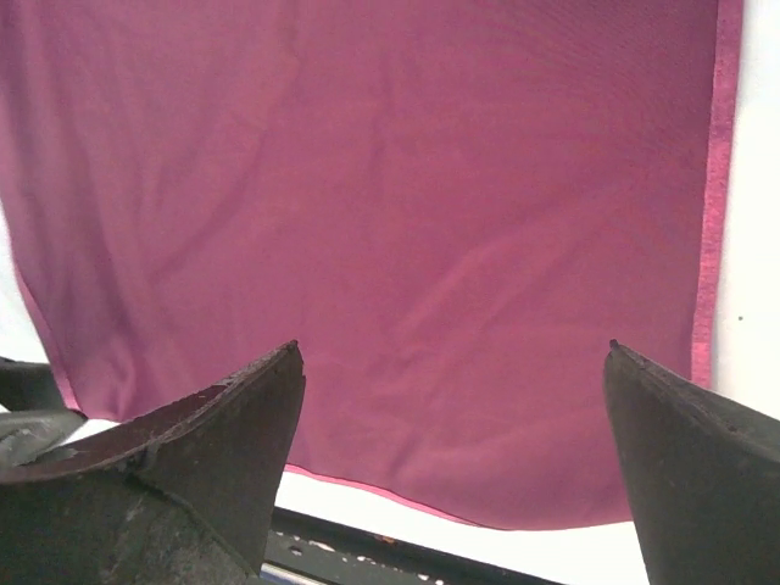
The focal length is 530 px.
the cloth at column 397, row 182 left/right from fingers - Left 2.8 centimetres
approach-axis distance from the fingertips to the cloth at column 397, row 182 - 12.5 centimetres
